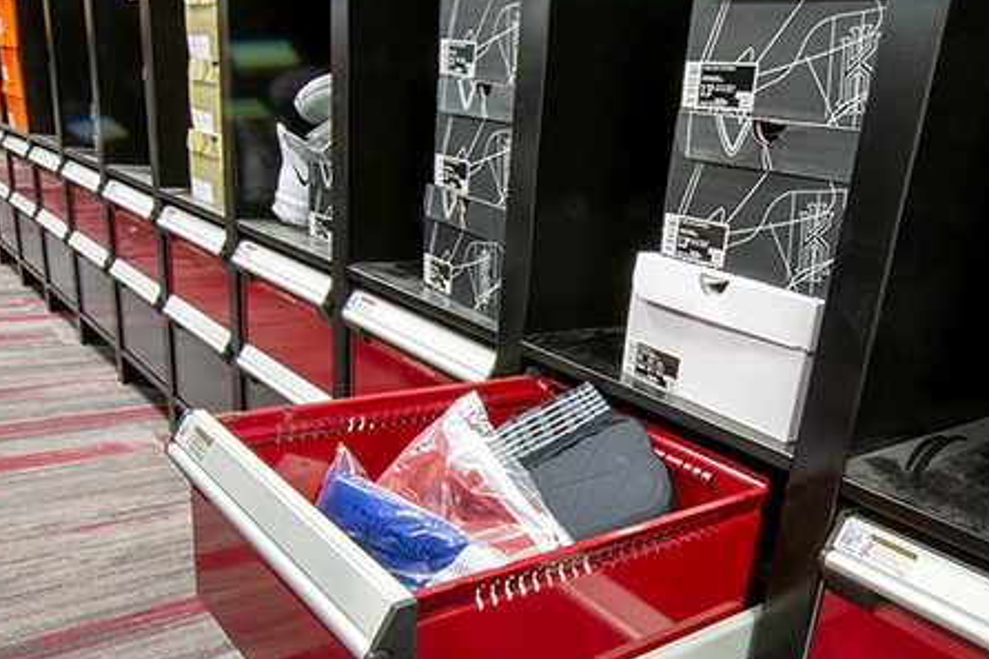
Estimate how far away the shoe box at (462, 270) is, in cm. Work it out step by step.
Opposite edges: (427, 221), (495, 320)
Actual size across the view: about 21.5 cm
Size in pixels = sqrt((495 - 427)^2 + (320 - 221)^2) = 120 px
Focal length: about 880 px
Depth = focal length * actual size / size in pixels = 880 * 21.5 / 120 = 157.7 cm
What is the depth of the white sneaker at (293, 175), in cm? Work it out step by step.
Opposite edges: (295, 134), (289, 226)
Actual size across the view: about 22.6 cm
Size in pixels = sqrt((295 - 289)^2 + (226 - 134)^2) = 92 px
Depth = focal length * actual size / size in pixels = 880 * 22.6 / 92 = 216.2 cm
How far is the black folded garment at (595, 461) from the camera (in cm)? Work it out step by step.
Opposite edges: (542, 403), (641, 524)
Actual size across the view: about 20.0 cm
Size in pixels = sqrt((641 - 542)^2 + (524 - 403)^2) = 156 px
Depth = focal length * actual size / size in pixels = 880 * 20.0 / 156 = 112.8 cm
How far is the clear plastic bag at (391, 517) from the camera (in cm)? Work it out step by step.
Opposite edges: (337, 449), (501, 564)
Actual size across the view: about 21.2 cm
Size in pixels = sqrt((501 - 337)^2 + (564 - 449)^2) = 200 px
Depth = focal length * actual size / size in pixels = 880 * 21.2 / 200 = 93.3 cm
